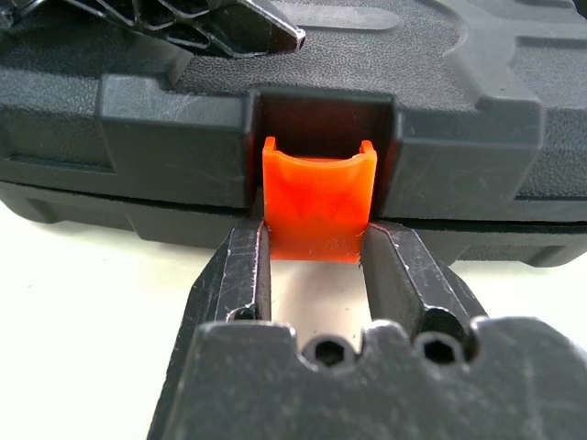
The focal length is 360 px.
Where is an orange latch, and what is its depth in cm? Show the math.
Pixel: (316, 197)
Opposite edges: (264, 198), (371, 202)
Size in the image = sqrt((371 - 264)^2 + (202 - 198)^2) = 107 px
True size: about 2.7 cm
Depth = focal length * true size / size in the image = 360 * 2.7 / 107 = 9.1 cm
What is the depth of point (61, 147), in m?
0.096
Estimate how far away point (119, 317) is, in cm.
11.7
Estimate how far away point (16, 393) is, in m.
0.099
